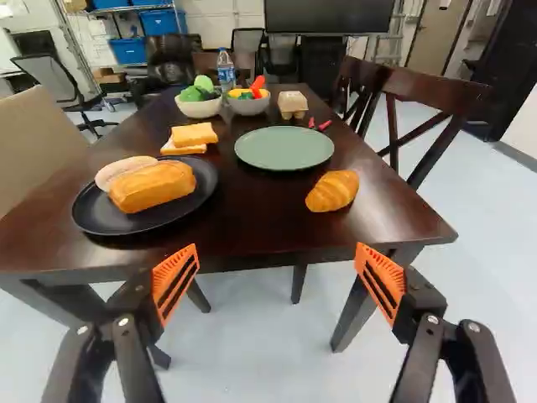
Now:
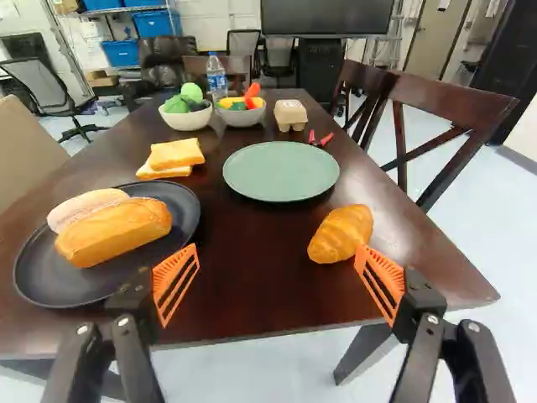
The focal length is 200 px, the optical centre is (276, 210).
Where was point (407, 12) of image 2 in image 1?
[408, 11]
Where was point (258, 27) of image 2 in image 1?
[262, 25]
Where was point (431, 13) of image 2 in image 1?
[432, 12]
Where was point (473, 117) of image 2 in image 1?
[453, 103]
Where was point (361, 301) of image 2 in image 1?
[345, 235]
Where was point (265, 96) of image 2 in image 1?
[269, 88]
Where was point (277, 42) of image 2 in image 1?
[280, 40]
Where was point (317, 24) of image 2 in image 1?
[319, 23]
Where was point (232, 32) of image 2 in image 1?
[236, 30]
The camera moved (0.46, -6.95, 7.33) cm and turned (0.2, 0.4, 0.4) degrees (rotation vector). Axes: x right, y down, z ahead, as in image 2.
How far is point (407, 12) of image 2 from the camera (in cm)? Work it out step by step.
Match in image 1: (408, 11)
Lens distortion: too large to triangulate
Estimated depth ~ 301.8 cm
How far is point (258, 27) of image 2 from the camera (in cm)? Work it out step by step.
Match in image 1: (262, 25)
Lens distortion: small
Without the rotation = (262, 25) rotated by (-0.2, -0.4, -0.4) degrees = (259, 26)
Disparity in x = 259 - 258 = 1 px, too small to triangulate
Estimated depth ~ 312.2 cm
